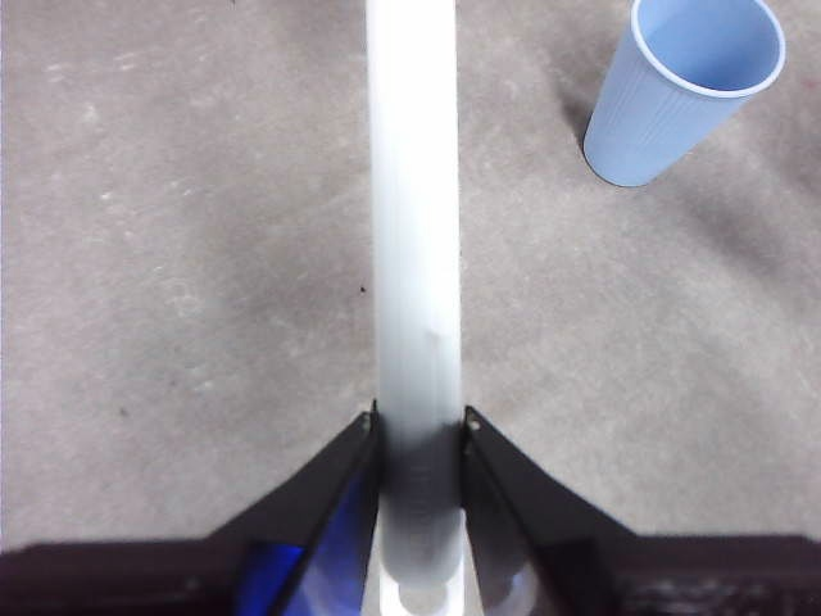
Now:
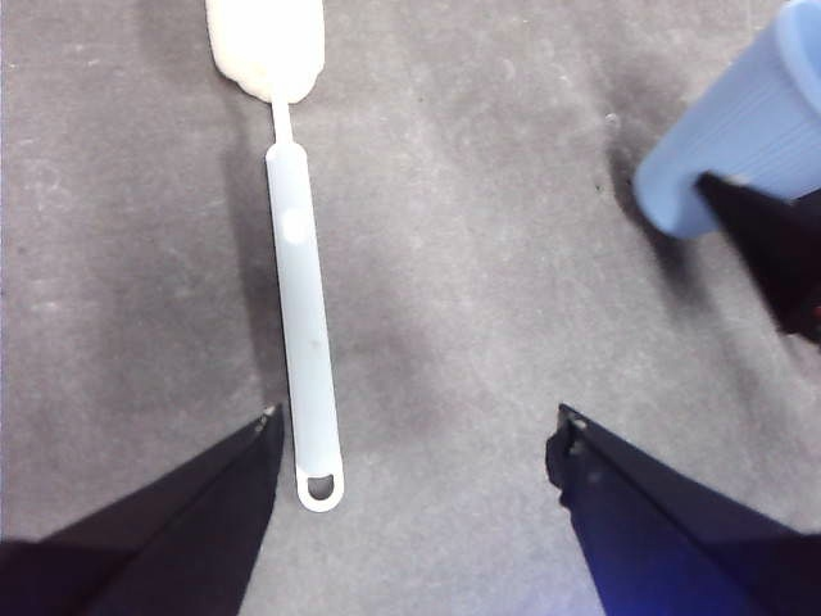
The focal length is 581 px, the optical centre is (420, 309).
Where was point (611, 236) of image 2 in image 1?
[635, 212]
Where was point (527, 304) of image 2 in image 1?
[570, 292]
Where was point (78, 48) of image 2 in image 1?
[174, 184]
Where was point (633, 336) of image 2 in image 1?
[673, 297]
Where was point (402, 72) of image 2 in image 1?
hidden
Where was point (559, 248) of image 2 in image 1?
[589, 235]
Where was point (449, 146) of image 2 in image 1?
[474, 174]
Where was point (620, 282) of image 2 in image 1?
[652, 251]
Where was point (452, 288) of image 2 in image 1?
[501, 295]
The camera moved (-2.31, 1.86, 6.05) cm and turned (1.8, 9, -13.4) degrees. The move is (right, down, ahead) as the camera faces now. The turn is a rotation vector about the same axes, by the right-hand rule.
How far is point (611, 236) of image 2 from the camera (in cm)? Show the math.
Match in image 1: (635, 212)
Lens distortion: small
Without the rotation = (635, 212) rotated by (-1.8, -9, 13.4) degrees = (550, 274)
Parallax in x = 550 − 611 = -61 px
Pixels from centre = 550 − 420 = 130 px
Depth = (focal length × move right − pixels from centre × move ahead) ÷ parallax = (581 × (-2.31) − 130 × 6.05) ÷ (-61) = (-1342.11 − 786.5) ÷ (-61) = -2128.61 ÷ (-61) = 34.9 cm
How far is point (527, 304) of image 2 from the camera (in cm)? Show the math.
Match in image 1: (570, 292)
Lens distortion: small
Without the rotation = (570, 292) rotated by (-1.8, -9, 13.4) degrees = (474, 334)
Parallax in x = 474 − 527 = -53 px
Pixels from centre = 474 − 420 = 54 px
Depth = (focal length × move right − pixels from centre × move ahead) ÷ parallax = (581 × (-2.31) − 54 × 6.05) ÷ (-53) = (-1342.11 − 326.7) ÷ (-53) = -1668.81 ÷ (-53) = 31.5 cm
